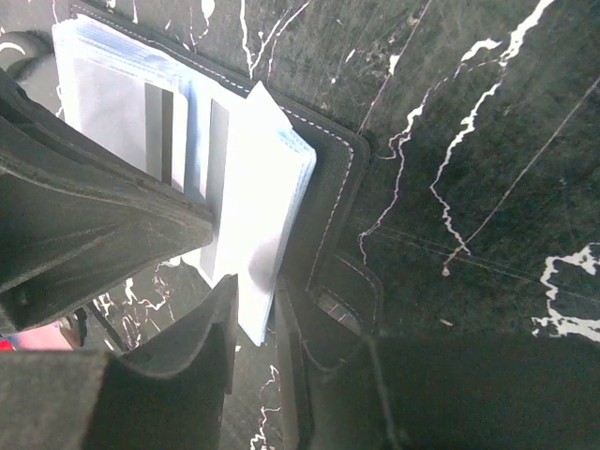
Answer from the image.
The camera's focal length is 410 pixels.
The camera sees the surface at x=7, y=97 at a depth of 4.3 inches.
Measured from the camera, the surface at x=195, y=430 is 2.4 inches away.
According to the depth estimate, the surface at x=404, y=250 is 5.0 inches from the camera.
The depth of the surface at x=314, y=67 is 4.7 inches.
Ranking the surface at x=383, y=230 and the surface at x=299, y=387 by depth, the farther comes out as the surface at x=383, y=230.
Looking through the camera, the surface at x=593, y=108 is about 3.4 inches away.
